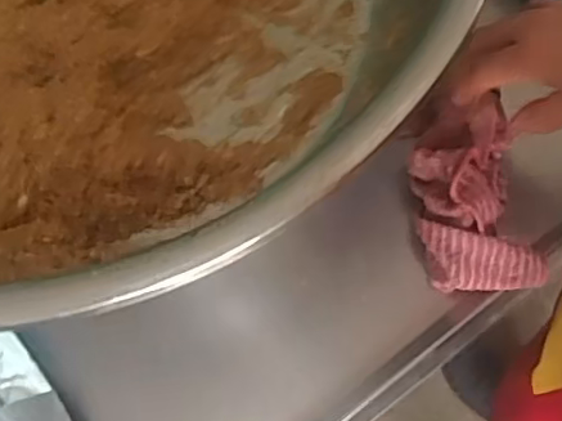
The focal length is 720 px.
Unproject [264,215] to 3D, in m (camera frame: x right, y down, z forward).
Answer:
(-0.008, 0.004, 0.413)

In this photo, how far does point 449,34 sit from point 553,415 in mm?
320

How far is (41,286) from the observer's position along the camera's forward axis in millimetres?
414

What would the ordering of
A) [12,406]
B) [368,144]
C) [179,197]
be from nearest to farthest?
1. [368,144]
2. [12,406]
3. [179,197]

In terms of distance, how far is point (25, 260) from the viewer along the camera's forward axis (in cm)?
56.6

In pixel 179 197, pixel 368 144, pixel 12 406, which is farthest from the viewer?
pixel 179 197

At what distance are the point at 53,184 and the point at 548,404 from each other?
43.1 centimetres

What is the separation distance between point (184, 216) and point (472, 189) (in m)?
0.239

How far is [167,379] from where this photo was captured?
0.621m

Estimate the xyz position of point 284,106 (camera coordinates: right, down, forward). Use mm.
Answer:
(5, -90, 648)

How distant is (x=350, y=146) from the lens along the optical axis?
0.424 meters

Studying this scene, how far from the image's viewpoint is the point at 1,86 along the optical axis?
609 mm

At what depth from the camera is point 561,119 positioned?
18.67 inches

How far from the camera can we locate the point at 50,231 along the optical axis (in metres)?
0.578

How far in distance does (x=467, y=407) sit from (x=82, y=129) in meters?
0.954

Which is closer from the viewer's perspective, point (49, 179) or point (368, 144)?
point (368, 144)

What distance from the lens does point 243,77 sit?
663 millimetres

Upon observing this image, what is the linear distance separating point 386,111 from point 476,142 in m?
0.183

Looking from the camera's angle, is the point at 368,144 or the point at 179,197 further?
the point at 179,197

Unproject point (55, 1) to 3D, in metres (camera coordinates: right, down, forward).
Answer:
(-0.182, -0.170, 0.645)

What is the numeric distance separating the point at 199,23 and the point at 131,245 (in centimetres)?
20.7

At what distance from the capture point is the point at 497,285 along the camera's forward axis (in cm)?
56.0

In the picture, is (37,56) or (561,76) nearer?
(561,76)
